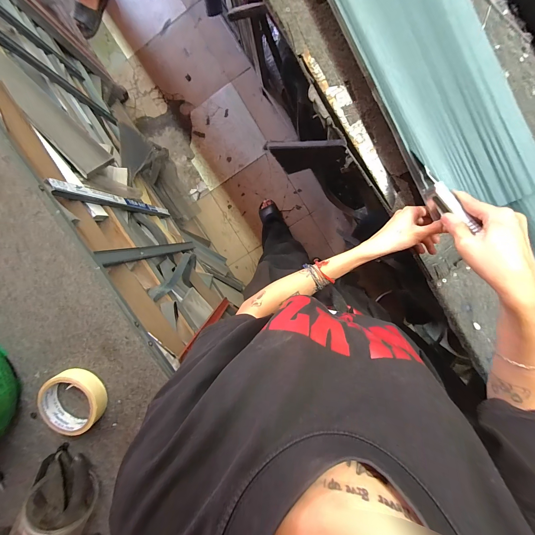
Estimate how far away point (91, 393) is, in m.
0.36
